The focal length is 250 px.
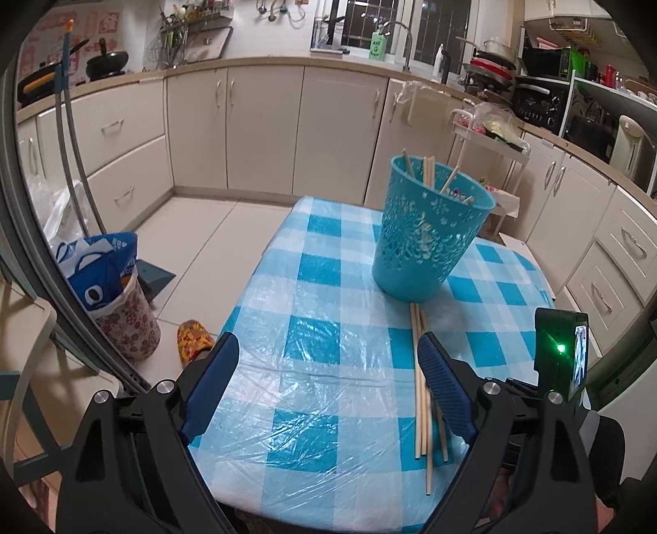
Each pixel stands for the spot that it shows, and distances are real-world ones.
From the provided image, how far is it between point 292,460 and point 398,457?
92 millimetres

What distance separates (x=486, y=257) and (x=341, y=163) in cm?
89.7

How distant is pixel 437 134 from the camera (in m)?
0.96

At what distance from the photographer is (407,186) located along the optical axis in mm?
235

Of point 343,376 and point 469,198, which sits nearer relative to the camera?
point 343,376

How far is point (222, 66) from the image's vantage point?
0.83 m

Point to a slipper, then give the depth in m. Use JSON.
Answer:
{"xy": [193, 341], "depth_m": 0.588}

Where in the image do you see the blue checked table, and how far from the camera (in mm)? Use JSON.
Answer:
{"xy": [320, 341], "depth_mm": 258}

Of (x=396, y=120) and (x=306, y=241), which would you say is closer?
(x=306, y=241)

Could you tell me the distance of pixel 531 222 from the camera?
871 millimetres

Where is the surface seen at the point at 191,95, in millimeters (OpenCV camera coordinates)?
(-683, -862, 918)

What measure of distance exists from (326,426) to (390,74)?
1.20m

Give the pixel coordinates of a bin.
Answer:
(107, 279)

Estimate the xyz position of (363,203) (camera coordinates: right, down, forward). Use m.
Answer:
(0.192, -0.329, 1.281)

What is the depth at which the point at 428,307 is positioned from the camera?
31.8cm

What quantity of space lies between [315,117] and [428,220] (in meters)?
1.01

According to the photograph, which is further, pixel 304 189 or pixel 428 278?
pixel 304 189

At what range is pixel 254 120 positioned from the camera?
1026mm

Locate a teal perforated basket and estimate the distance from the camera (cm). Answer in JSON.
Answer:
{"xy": [427, 230], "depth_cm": 24.3}

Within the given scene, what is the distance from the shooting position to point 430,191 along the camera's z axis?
21.7 cm

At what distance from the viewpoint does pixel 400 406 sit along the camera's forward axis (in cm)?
20.9
